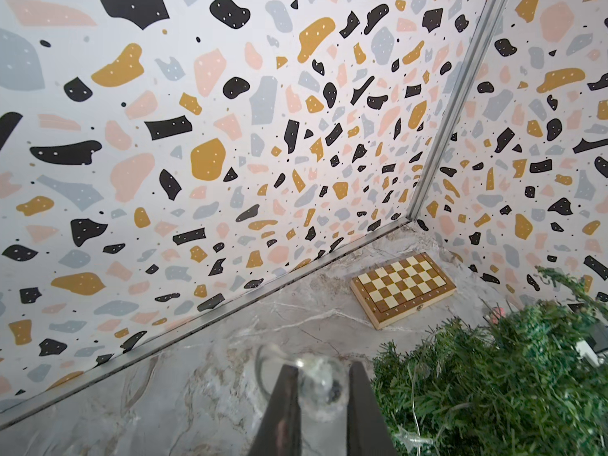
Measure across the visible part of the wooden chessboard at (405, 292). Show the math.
True size: about 12.3 cm
Opposite edges: (391, 263), (414, 311)
Size in pixels = sqrt((414 - 391)^2 + (311 - 263)^2) = 53 px
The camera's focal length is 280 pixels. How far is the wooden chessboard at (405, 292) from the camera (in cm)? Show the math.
Depth = focal length * true size / size in pixels = 280 * 12.3 / 53 = 65.0 cm
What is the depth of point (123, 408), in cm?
45.5
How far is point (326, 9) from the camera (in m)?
0.41
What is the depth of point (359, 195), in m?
0.74
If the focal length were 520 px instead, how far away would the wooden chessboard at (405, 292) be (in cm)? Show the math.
Depth = focal length * true size / size in pixels = 520 * 12.3 / 53 = 120.7 cm
